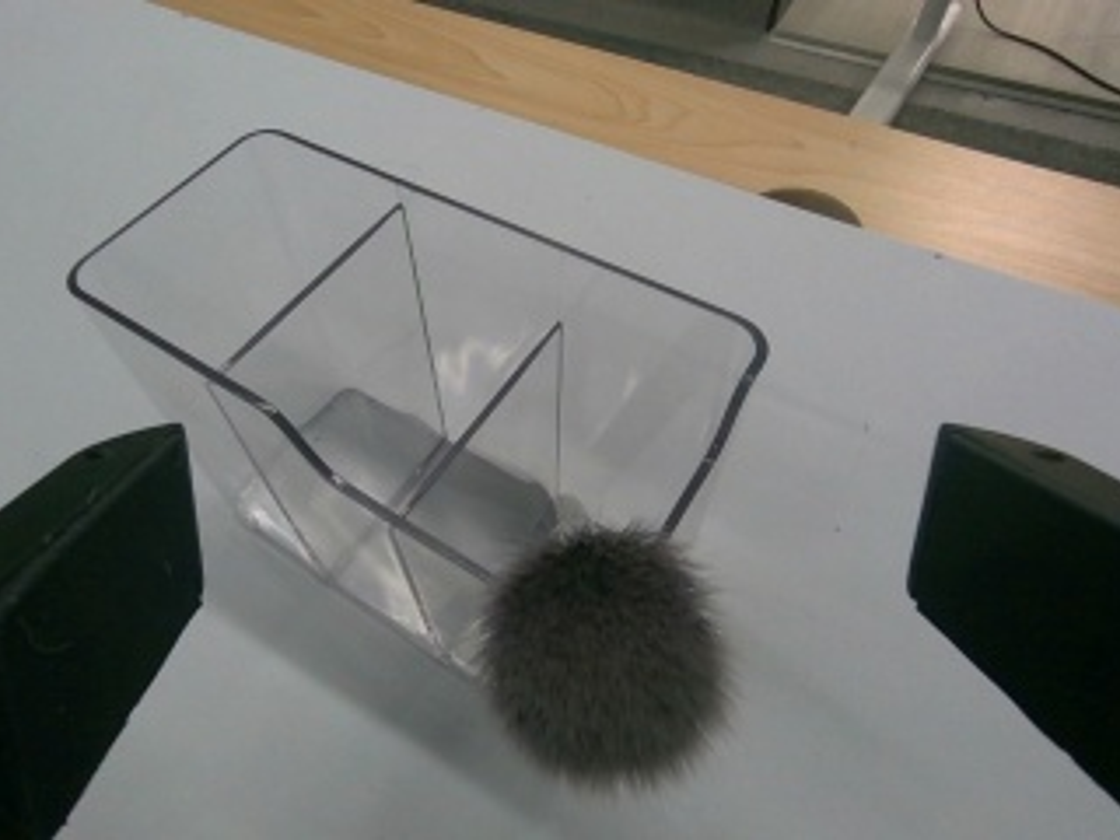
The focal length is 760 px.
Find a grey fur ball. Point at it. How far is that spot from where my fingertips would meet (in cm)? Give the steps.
Where the fingertips would meet: pixel (542, 463), depth ≈ 11.2 cm
Grey fur ball: pixel (603, 645), depth ≈ 7.6 cm
Forward = object depth − fingertip depth = 7.6 − 11.2 = -3.6 cm
Right of the fingertips ≈ 0.3 cm
Down from the fingertips ≈ 1.6 cm
Straight-line distance = √(forward² + right² + down²) = √((-3.6)² + 0.3² + 1.6²) = 4.0 cm
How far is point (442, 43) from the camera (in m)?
0.428
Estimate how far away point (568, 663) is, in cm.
7.7
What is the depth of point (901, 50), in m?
1.472
